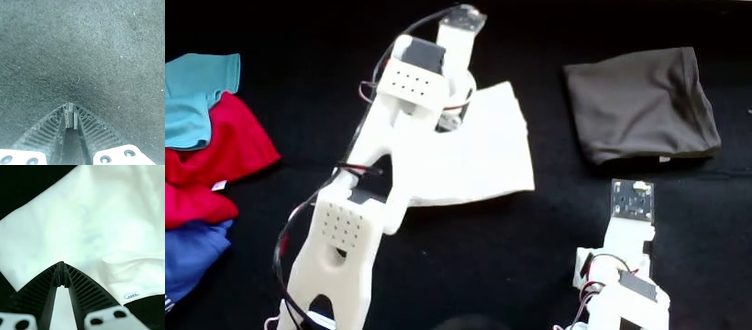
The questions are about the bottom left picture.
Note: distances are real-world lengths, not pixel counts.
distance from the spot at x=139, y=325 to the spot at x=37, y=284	61mm.
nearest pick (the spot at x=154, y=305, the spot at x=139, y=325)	The spot at x=139, y=325.
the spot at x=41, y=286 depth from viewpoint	99mm.
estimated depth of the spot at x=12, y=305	84mm.
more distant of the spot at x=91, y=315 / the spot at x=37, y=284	The spot at x=37, y=284.
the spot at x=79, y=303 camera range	90mm.
